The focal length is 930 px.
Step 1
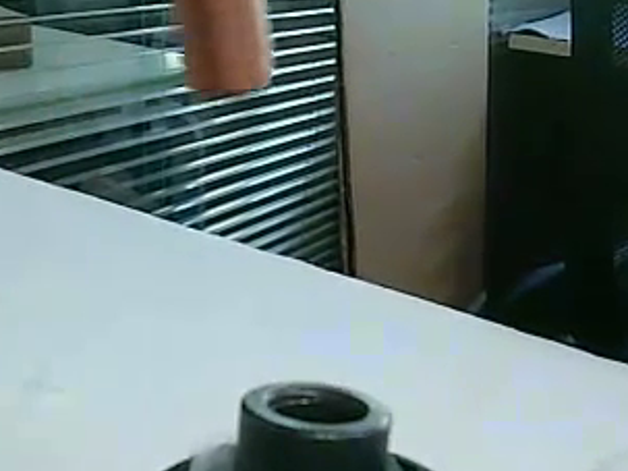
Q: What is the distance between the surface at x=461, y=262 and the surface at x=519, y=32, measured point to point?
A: They're about 0.5 m apart.
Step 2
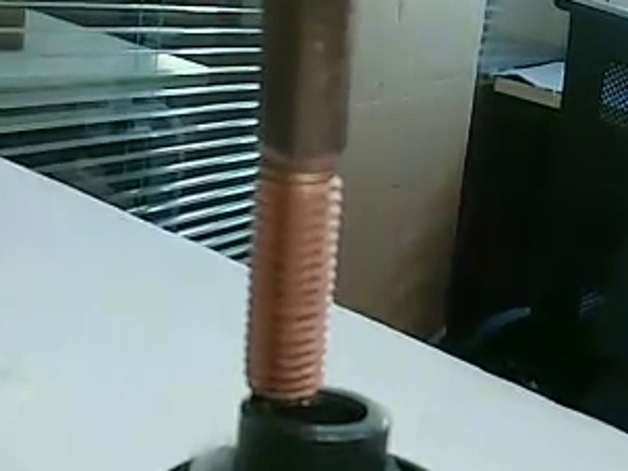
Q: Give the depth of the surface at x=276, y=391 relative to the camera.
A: The camera is 0.1 m from the surface at x=276, y=391.
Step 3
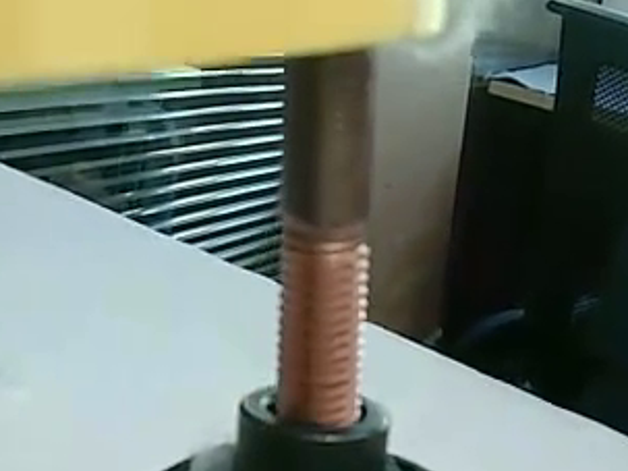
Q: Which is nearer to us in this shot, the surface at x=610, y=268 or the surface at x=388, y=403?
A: The surface at x=388, y=403 is the nearer one.
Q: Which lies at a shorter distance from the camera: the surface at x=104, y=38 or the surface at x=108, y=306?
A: I'd say the surface at x=104, y=38.
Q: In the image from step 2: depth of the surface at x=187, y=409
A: Its depth is about 0.4 m.
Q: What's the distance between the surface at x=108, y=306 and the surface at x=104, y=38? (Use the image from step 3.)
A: Approximately 0.5 m.
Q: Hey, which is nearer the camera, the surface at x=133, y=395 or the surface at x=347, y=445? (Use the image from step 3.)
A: Going with the surface at x=347, y=445.
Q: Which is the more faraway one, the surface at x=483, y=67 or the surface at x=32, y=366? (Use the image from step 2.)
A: the surface at x=483, y=67
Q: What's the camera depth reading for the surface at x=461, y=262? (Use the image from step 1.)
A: Somewhere near 1.9 m.
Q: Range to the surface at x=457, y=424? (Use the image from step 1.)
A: It's roughly 0.4 m from the lens.
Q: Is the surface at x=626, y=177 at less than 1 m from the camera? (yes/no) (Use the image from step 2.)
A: Yes.
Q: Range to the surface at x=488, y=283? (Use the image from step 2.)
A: Estimated at 2.1 m.
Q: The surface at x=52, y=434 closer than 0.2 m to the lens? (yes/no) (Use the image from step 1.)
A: No.
